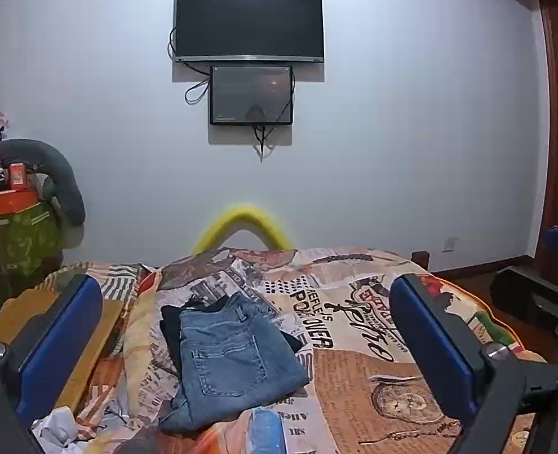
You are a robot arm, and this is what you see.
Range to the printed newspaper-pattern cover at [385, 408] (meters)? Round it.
0.48 m
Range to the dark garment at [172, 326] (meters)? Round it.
0.70 m
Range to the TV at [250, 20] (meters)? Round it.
1.44 m
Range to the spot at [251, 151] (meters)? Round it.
1.69 m
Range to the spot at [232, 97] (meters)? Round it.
1.53 m
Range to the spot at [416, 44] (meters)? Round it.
1.65 m
